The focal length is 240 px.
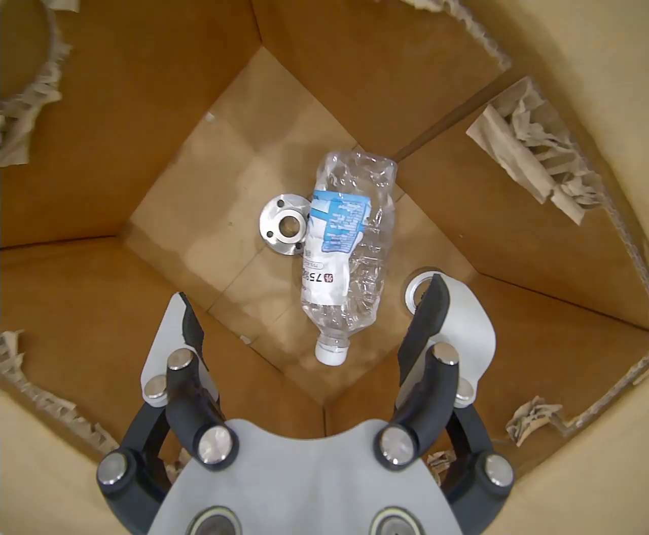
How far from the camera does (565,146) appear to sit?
0.082 m

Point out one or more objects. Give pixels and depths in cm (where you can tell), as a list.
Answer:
- small machined metal flange (283, 225): 24.0 cm
- pale ring (418, 292)
- bottle (350, 238): 19.4 cm

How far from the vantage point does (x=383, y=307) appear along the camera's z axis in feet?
0.846

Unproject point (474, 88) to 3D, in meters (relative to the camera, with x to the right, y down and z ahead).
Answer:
(0.060, -0.070, 0.090)

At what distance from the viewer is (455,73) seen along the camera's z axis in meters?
0.090

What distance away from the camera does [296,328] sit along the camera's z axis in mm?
262

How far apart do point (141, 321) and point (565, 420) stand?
27.5cm

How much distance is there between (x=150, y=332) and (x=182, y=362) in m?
0.140

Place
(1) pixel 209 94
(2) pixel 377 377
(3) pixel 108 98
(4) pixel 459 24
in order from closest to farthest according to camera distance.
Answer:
1. (4) pixel 459 24
2. (3) pixel 108 98
3. (1) pixel 209 94
4. (2) pixel 377 377

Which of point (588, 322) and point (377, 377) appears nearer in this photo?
point (588, 322)

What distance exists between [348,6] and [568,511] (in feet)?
0.918

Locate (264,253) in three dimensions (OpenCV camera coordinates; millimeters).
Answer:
(-57, -12, 246)

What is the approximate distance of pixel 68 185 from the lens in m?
0.143

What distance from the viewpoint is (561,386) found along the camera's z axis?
129mm

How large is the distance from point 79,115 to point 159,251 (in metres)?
0.146

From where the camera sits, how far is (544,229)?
0.124 m

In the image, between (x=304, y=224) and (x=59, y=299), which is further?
(x=304, y=224)

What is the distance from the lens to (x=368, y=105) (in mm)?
160
